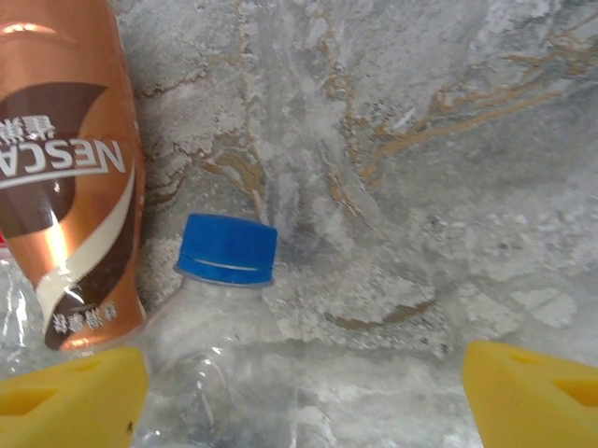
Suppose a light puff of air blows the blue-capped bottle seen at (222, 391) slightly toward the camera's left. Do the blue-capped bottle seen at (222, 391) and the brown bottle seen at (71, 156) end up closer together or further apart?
closer together
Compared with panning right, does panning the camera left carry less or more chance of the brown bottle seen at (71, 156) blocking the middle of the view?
more
